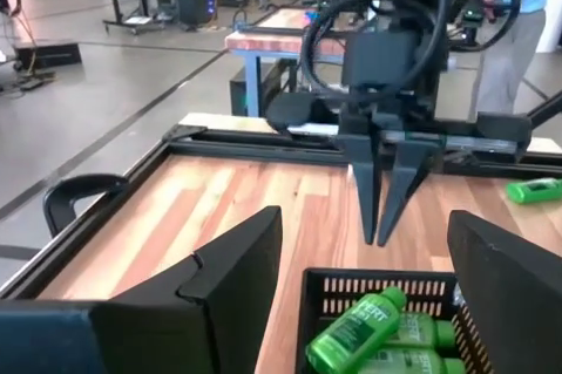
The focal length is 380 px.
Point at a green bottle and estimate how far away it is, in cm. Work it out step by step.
Position in the image: (359, 324)
Opposite edges: (343, 313), (377, 351)
Size in the image = √((377 − 343)² + (351 − 313)²) = 51 px
True size ≈ 3.8 cm
Depth = focal length × true size / size in the image = 380 × 3.8 / 51 = 28.3 cm
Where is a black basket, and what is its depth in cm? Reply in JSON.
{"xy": [353, 273], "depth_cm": 35.7}
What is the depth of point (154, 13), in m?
5.082
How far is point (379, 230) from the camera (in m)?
0.269
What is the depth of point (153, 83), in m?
3.632
